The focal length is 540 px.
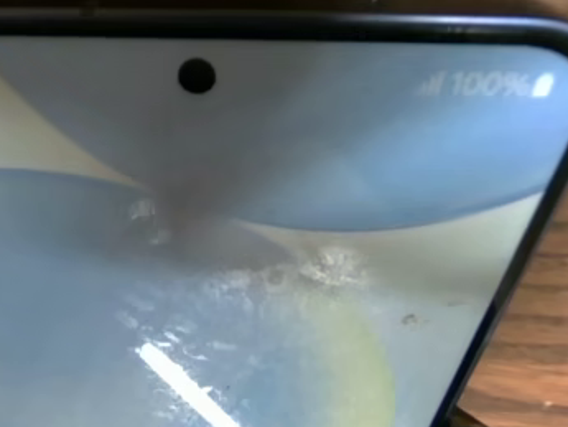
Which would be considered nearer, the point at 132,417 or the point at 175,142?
the point at 175,142

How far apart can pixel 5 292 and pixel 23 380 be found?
18 millimetres

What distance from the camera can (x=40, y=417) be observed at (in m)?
0.079

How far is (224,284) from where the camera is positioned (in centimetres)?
6.6

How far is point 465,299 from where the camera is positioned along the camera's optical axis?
0.072 meters

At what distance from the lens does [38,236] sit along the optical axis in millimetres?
60

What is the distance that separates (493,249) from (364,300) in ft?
0.054

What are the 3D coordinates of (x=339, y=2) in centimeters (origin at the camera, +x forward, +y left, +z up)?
(5.3, -0.5, 2.0)

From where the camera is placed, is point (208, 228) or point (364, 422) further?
point (364, 422)

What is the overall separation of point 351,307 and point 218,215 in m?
0.022

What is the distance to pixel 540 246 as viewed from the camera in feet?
0.269

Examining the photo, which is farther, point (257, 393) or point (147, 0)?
point (257, 393)

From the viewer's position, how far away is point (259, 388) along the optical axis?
0.078 metres

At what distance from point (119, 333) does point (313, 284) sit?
2.7cm

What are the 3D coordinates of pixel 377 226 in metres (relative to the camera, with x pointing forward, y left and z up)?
(0.064, -0.011, -0.002)

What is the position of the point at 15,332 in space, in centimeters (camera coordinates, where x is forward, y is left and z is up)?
(6.8, 3.6, -1.6)

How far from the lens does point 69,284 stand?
2.53 inches

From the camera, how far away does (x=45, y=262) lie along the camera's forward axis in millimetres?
62

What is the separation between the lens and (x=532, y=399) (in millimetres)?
107

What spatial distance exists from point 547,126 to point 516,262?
0.018 m
